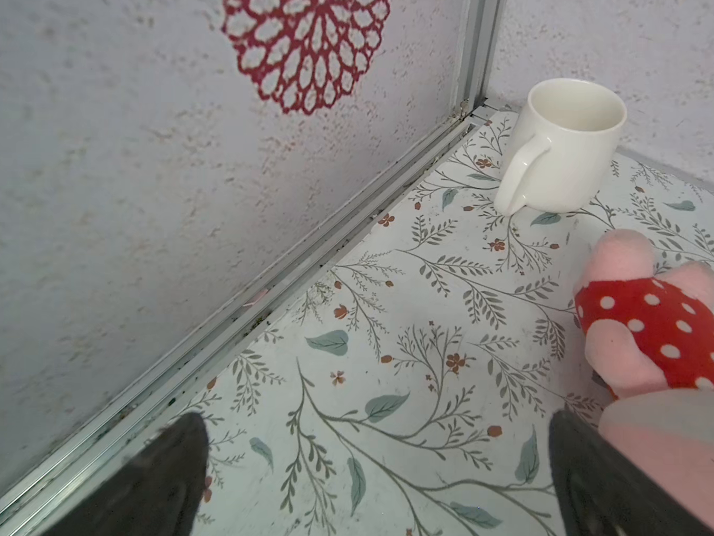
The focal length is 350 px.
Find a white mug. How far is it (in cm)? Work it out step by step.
Pixel: (565, 139)
Edges: (511, 135), (607, 170)
Apparent span = sqrt((607 - 511)^2 + (170 - 135)^2) = 102 px
Actual span: about 8.6 cm
Depth = focal length * actual span / apparent span = 350 * 8.6 / 102 = 29.5 cm
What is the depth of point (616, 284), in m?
0.22
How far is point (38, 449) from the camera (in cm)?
26.3
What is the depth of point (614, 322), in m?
0.19
